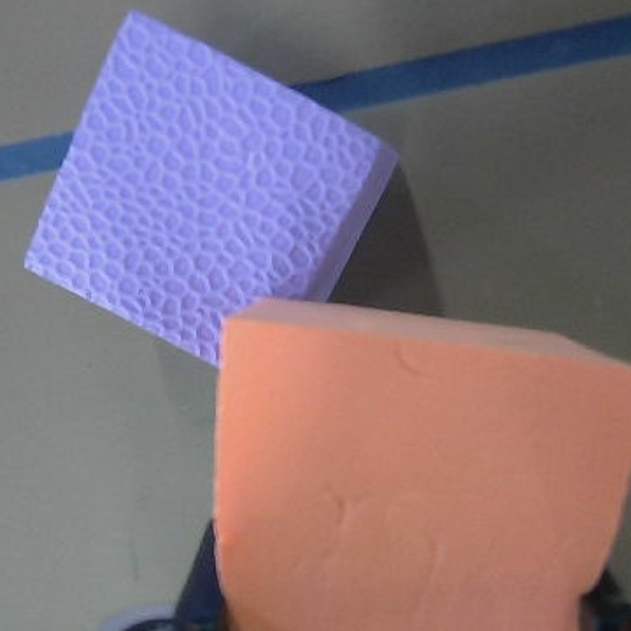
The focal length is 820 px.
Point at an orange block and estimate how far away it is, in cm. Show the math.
Pixel: (425, 535)
Edge pixels: (214, 502), (611, 550)
Size in the image = √((611 − 214)² + (550 − 502)²) = 400 px
True size ≈ 6.2 cm
Distance from the camera = focal length × true size ÷ size in the image = 820 × 6.2 ÷ 400 = 12.7 cm
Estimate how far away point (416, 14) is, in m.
0.222
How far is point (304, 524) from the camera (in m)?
0.128
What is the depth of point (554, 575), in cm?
12.6
